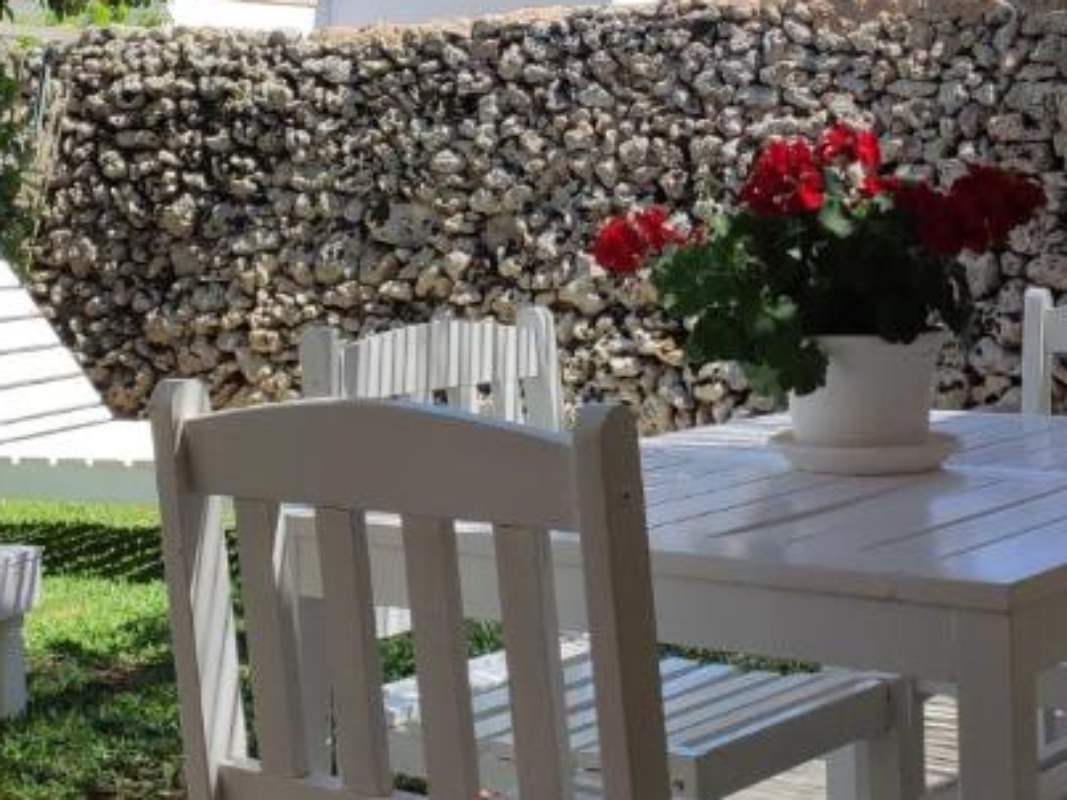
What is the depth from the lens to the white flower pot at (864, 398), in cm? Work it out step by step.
Edge pixels: (788, 400), (934, 400)
Actual size across the line of sight ≈ 17.6 cm
Size in pixels = 934 - 788 = 146 px
Focal length ≈ 1940 px
Depth = focal length · actual size / size in pixels = 1940 · 17.6 / 146 = 233.9 cm
